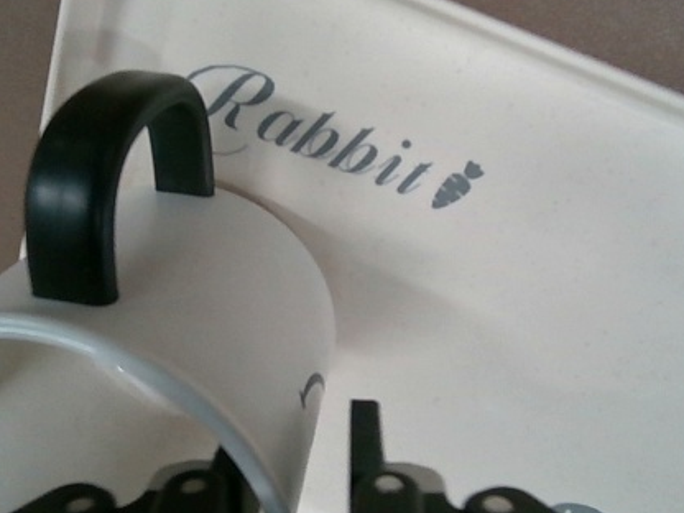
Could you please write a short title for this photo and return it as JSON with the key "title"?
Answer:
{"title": "White Cup on a Rabbit Tray"}
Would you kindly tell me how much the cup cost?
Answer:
I'm sorry, but I can't tell the cup's price from the photo.
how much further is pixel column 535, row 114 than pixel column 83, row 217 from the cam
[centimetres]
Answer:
5.3 cm.
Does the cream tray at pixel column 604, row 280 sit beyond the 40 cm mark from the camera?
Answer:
No.
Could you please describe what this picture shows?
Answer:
A white cup with a black handle lies on its side on a cream tray printed with the word "Rabbit" and a small carrot, with black gripper parts at the bottom edge.
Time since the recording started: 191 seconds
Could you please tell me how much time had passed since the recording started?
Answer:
191 seconds had passed since the recording started.
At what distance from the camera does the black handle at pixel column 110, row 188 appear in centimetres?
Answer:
11.1 cm.
